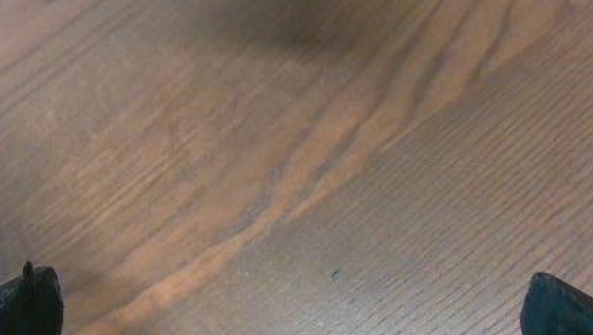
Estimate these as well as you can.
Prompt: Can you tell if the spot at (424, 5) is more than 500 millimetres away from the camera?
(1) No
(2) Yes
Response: 1

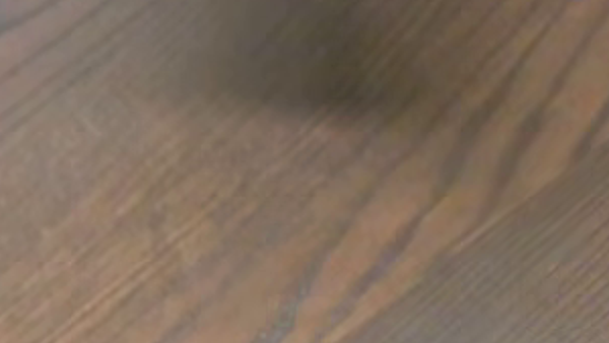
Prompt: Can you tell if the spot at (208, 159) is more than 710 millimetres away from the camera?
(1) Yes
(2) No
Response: 2

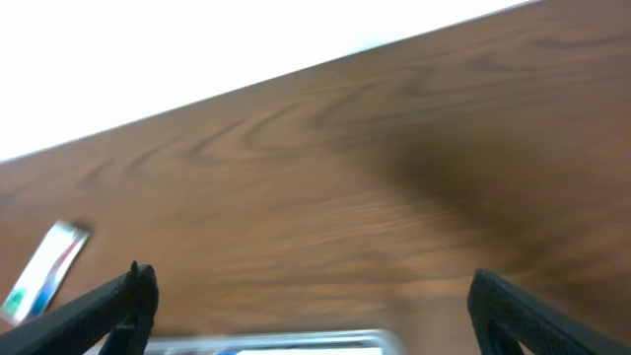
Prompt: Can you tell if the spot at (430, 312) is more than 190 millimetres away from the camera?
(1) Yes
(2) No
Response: 1

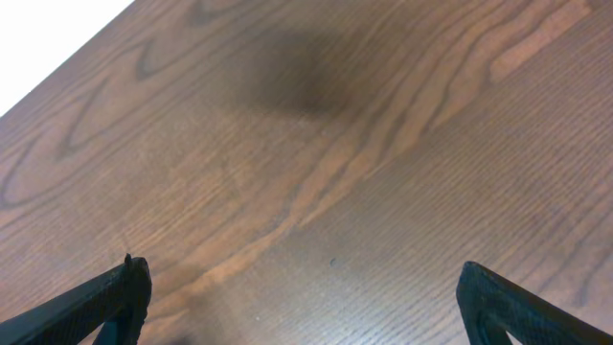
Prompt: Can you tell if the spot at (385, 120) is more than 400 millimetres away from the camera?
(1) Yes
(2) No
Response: 2

